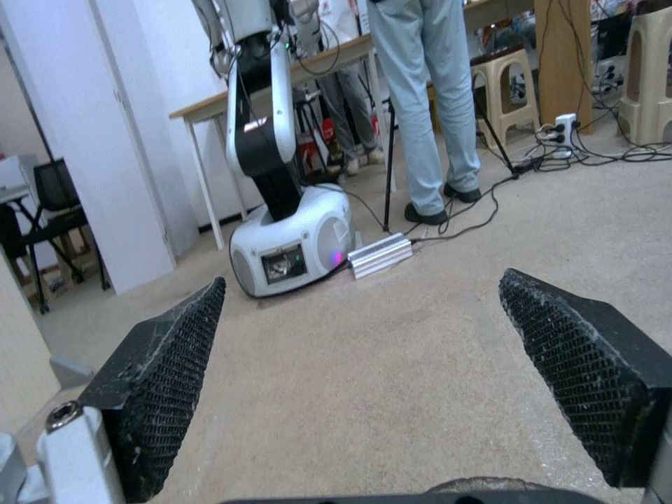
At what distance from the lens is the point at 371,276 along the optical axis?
1255 millimetres

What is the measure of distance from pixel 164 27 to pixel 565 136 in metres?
2.367

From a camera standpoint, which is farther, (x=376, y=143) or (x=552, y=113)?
(x=376, y=143)

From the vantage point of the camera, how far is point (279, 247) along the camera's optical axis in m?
1.299

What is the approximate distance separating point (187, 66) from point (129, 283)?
3.697 feet

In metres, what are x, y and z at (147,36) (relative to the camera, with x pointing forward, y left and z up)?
(2.188, 1.215, 1.064)

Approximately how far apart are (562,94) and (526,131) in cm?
24.4

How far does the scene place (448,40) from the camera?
131.2cm

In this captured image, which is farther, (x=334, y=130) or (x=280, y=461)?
(x=334, y=130)

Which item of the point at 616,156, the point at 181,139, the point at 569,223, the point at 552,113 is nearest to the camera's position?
the point at 569,223

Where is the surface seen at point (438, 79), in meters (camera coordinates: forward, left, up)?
(1.392, -0.424, 0.539)

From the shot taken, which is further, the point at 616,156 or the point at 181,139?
the point at 181,139

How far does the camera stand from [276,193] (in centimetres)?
139.9

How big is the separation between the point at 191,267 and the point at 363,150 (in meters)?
1.431

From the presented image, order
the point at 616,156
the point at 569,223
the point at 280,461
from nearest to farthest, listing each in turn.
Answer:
the point at 280,461 < the point at 569,223 < the point at 616,156

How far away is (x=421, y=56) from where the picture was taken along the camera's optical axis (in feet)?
4.295

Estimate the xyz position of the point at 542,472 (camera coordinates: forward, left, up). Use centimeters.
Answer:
(53.9, -33.2, -26.1)

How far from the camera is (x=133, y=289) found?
2.054 m

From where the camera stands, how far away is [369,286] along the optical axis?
3.943ft

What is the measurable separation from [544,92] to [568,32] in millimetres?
238

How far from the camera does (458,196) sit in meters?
1.563

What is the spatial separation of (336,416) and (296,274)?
599mm

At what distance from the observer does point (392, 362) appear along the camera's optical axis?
2.844ft
